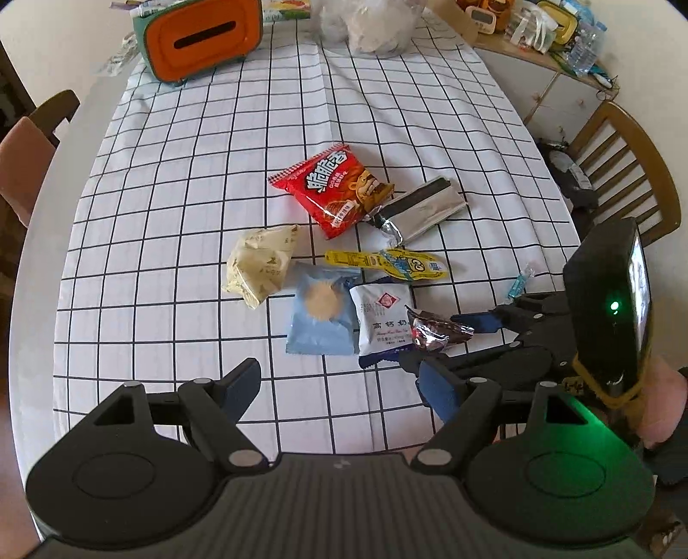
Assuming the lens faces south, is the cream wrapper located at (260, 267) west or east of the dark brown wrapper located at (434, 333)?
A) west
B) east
B
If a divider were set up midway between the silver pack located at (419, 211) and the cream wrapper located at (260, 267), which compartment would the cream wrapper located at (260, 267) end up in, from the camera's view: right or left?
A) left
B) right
A
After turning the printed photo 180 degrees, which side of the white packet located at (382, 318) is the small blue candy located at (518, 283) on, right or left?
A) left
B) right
A
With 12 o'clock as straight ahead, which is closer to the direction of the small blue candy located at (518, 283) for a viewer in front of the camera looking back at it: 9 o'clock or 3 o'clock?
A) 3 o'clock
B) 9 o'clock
B
